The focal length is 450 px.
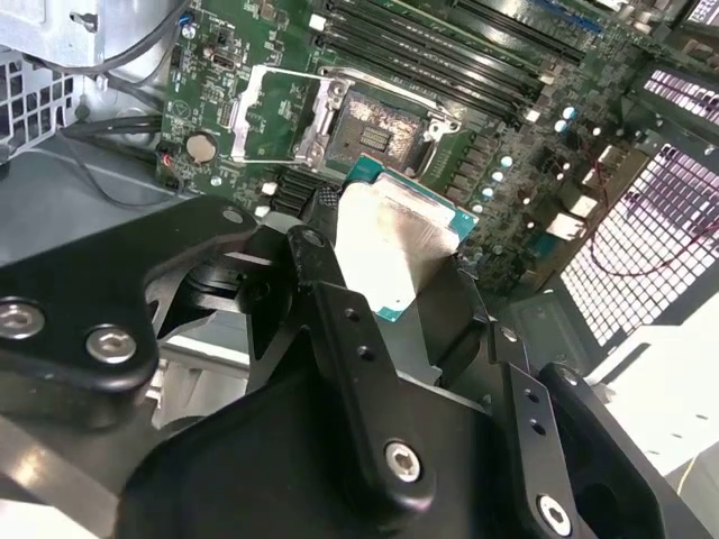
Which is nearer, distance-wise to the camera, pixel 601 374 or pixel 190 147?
pixel 601 374

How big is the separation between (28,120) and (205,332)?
6.92 inches

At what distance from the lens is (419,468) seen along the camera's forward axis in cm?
6.1

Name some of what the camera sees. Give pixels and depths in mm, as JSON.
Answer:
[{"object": "cpu cover", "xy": [275, 112], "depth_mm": 305}]

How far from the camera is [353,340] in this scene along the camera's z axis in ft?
0.257

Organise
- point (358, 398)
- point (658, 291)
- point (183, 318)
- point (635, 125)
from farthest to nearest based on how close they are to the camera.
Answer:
1. point (635, 125)
2. point (658, 291)
3. point (183, 318)
4. point (358, 398)

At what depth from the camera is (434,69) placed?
284mm

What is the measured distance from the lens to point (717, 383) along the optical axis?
1.509 feet

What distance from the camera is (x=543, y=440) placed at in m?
0.078

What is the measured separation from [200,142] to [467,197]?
0.653ft

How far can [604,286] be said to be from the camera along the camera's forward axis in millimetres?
287

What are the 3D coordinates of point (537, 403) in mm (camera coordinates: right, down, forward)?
(36, 27, 89)

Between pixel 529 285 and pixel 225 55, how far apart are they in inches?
10.89

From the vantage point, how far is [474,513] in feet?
0.215

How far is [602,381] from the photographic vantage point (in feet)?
0.852

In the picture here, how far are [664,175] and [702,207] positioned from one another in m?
0.039

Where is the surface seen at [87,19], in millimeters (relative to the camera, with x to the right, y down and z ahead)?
(-124, -114, 202)

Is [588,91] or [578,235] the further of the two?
[578,235]
